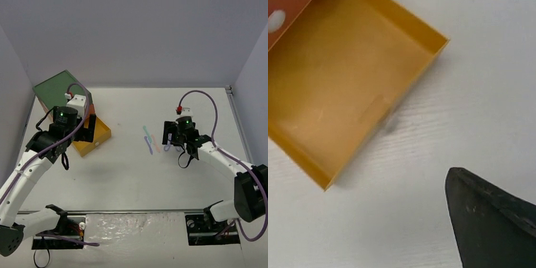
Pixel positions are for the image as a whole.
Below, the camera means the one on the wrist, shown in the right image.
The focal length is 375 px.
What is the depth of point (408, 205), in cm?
39.2
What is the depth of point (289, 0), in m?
0.31
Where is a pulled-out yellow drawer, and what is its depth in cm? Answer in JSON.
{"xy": [335, 77], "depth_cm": 41.1}
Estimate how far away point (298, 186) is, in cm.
40.8
